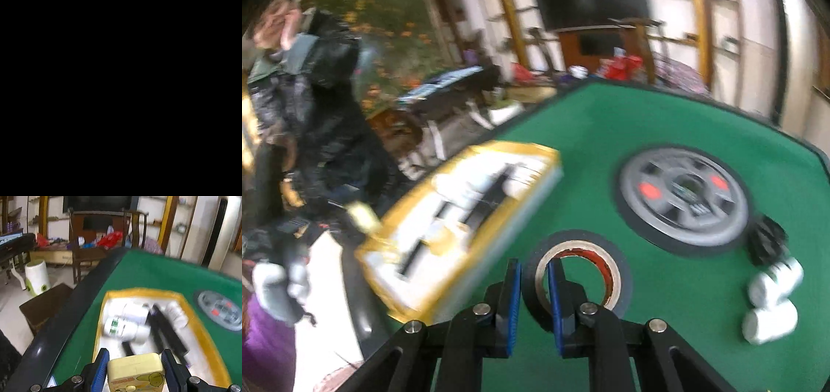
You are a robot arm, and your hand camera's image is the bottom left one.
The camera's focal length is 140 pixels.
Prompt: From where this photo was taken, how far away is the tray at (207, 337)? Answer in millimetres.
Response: 216

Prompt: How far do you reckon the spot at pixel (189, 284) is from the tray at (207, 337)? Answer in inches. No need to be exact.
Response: 13

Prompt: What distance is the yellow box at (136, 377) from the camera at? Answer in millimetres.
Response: 87

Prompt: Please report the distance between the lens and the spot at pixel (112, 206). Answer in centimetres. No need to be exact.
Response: 197

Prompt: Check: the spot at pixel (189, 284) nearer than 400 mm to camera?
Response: nope

